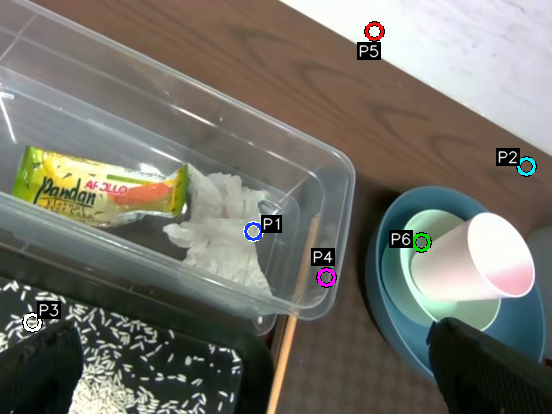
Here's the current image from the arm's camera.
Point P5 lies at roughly 0.515 meters from the camera.
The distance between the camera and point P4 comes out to 0.248 meters.
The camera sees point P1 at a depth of 0.312 meters.
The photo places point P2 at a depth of 0.581 meters.
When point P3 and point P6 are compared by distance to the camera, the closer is point P3.
